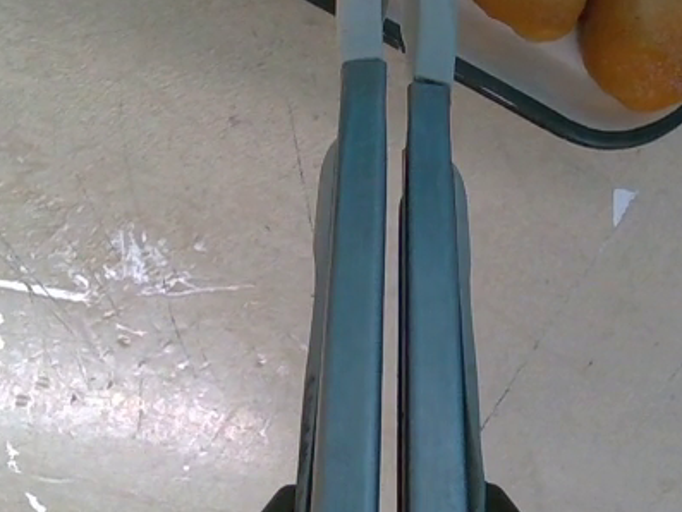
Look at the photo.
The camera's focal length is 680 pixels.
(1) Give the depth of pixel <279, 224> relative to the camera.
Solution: About 209 millimetres
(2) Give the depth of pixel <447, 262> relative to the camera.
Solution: About 87 millimetres
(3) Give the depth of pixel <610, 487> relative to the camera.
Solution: About 266 millimetres
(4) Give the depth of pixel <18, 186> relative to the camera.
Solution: About 190 millimetres
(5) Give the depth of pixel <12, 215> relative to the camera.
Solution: About 191 millimetres
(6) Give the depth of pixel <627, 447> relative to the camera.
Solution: About 264 millimetres
